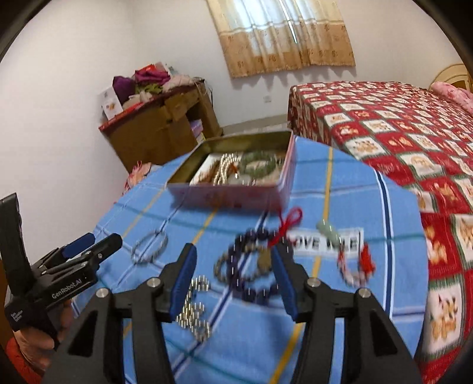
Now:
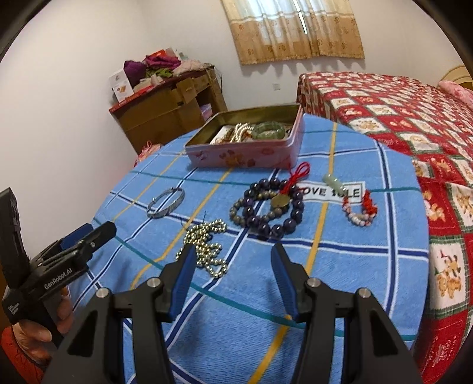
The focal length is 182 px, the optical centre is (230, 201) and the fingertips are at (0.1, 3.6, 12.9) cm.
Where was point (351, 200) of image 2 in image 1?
[348, 254]
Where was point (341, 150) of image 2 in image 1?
[337, 187]
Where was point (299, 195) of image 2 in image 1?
[289, 251]
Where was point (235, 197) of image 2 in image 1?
[219, 249]
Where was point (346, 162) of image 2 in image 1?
[343, 203]
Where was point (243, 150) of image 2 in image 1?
[229, 192]
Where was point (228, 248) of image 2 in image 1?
[212, 309]
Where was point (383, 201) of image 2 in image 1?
[382, 256]
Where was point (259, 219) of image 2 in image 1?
[244, 278]
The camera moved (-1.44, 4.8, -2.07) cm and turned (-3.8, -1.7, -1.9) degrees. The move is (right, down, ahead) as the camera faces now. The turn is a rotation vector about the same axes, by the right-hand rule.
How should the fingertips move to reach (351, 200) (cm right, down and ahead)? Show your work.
Match in image 1: (348, 254)
Lens distortion: too large to triangulate
Depth: about 17.1 cm
Right of the camera: about 13.6 cm
Down from the camera: about -0.2 cm
From the fingertips = (right, down, depth) - fingertips = (13.6, -0.2, 17.1) - (0.1, 3.6, 12.9) = (13.5, -3.8, 4.2) cm
Between the fingers? no
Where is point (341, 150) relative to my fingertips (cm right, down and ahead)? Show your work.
Match in image 1: (337, 187)
Lens distortion: too large to triangulate
Depth: about 22.8 cm
Right of the camera: about 16.5 cm
Down from the camera: about -7.7 cm
From the fingertips = (right, down, depth) - fingertips = (16.5, -7.7, 22.8) - (0.1, 3.6, 12.9) = (16.4, -11.3, 9.9) cm
Between the fingers? no
